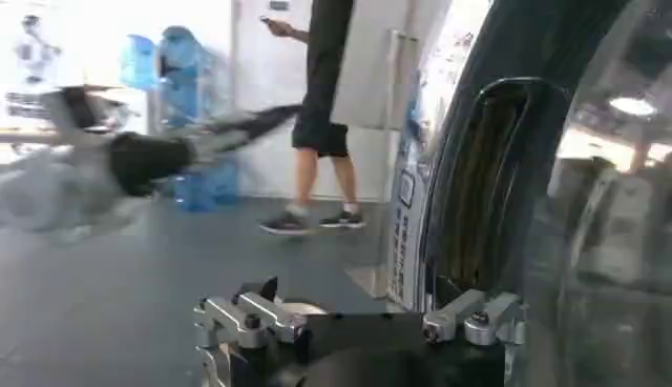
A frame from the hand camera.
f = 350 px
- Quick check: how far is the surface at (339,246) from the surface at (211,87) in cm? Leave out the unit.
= 214
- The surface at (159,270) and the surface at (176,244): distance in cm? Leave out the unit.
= 33
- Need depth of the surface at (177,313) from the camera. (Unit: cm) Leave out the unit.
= 111
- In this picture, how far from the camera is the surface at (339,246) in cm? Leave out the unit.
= 197
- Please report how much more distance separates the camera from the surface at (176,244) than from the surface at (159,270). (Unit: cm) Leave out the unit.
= 32
